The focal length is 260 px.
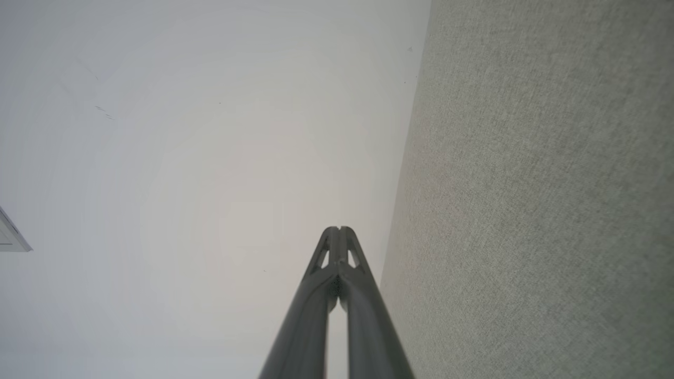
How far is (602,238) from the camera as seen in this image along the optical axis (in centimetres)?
10.7

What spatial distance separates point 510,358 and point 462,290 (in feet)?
0.19

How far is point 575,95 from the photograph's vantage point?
0.12m

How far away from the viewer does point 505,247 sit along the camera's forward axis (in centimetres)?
16.4

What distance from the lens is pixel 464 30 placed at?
0.22 m

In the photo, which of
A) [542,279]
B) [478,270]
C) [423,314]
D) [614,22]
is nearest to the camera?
[614,22]

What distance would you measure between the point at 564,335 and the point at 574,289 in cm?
2.5

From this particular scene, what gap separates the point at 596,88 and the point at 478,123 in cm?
8.4

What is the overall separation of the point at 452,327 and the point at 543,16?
23.4 cm

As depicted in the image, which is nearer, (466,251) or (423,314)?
(466,251)

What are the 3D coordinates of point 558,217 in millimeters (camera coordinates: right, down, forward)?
(113, 14, 127)

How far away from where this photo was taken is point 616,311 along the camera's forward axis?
3.98 inches

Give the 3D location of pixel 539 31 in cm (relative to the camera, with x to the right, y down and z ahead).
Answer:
(11.3, -8.7, 13.8)

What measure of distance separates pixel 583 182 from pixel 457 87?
0.14 meters

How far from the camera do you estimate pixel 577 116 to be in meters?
0.12

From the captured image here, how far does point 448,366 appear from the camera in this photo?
23.2 centimetres

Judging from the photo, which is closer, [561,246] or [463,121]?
[561,246]

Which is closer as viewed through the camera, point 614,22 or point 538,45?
point 614,22

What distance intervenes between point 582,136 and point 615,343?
0.296ft

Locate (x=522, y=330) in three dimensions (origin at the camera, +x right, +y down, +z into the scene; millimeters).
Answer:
(111, 84, 149)

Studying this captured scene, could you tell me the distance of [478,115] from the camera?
19.2 cm

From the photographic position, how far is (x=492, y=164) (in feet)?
0.58

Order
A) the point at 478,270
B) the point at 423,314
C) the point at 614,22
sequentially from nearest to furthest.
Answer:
the point at 614,22 → the point at 478,270 → the point at 423,314
